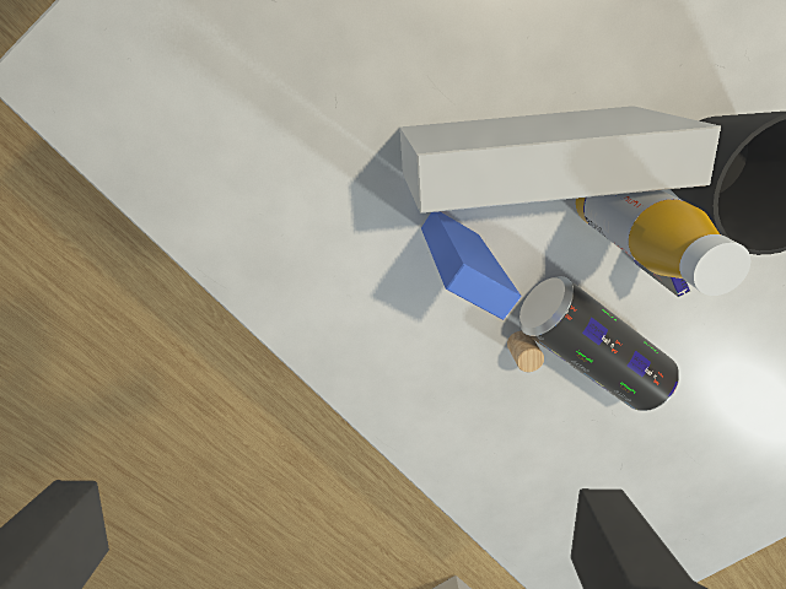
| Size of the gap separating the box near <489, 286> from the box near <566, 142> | 3 centimetres |
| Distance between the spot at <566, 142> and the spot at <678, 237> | 8 centimetres |
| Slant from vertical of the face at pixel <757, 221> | 10° |
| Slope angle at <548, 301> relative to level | 90° |
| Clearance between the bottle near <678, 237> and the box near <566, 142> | 1 centimetre |
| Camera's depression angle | 64° |
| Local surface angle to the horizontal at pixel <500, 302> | 0° |
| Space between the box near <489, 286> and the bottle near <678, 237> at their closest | 8 centimetres |
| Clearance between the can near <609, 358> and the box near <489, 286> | 6 centimetres |
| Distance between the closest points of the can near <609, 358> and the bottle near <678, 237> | 4 centimetres |
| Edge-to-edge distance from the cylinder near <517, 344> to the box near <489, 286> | 9 centimetres |
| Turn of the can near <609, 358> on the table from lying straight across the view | 38° |
